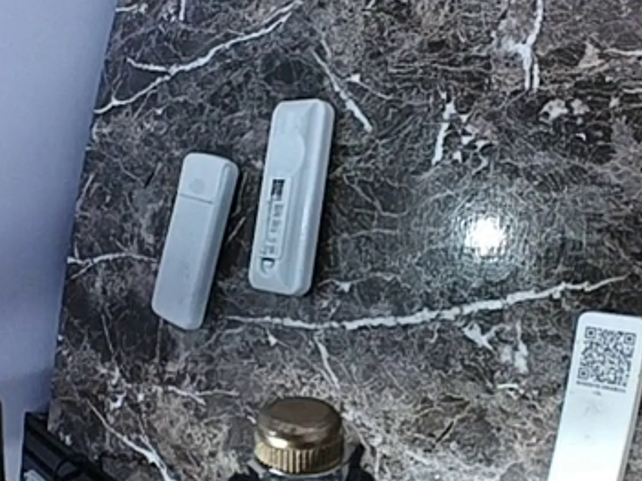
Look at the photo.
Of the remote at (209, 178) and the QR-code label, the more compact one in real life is the QR-code label.
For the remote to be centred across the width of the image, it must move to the right.
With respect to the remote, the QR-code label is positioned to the right in the frame.
